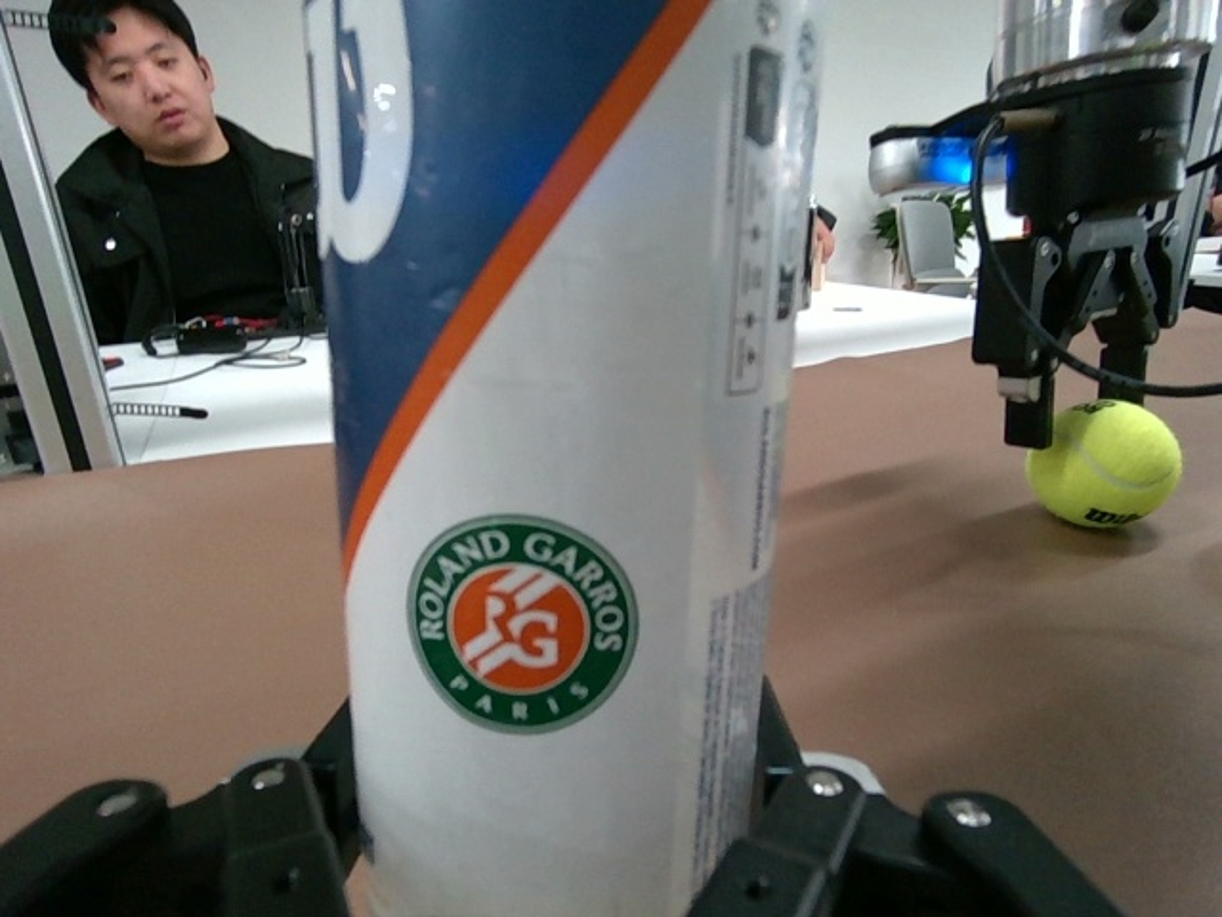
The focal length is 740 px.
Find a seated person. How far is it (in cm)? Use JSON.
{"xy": [163, 172], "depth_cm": 130.9}
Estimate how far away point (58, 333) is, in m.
0.472
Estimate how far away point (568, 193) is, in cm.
7.7
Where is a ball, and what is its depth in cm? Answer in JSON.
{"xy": [1104, 465], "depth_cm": 36.5}
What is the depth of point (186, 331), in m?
1.089
